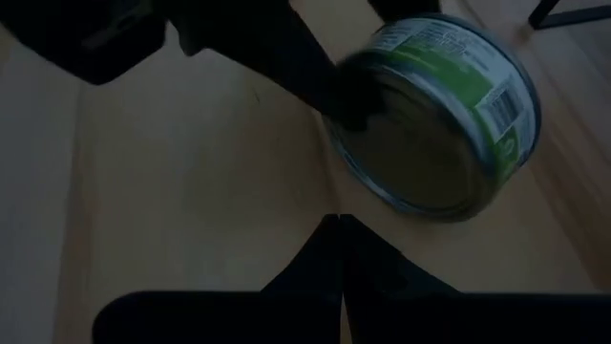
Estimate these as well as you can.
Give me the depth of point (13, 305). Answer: 14.1 cm
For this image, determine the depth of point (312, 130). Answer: 18.8 cm
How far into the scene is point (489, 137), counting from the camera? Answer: 10.2 cm
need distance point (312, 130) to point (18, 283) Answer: 16.5 cm
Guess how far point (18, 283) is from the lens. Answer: 14.5 cm
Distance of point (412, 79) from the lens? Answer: 10.1 cm
